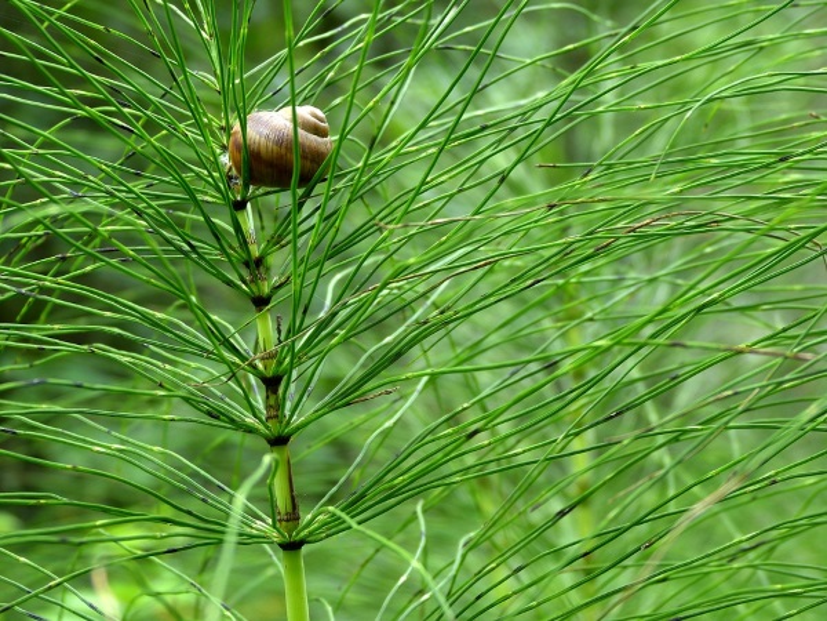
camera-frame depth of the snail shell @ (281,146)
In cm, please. Roughly 67.4 centimeters from the viewpoint.
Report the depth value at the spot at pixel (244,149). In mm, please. It's 671 millimeters away.
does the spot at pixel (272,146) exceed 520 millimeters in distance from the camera Yes.
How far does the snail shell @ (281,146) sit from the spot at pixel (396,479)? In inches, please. It comes to 5.2 inches.
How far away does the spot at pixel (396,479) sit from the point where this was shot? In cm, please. Approximately 68.0 centimeters.
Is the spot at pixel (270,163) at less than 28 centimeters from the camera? No.
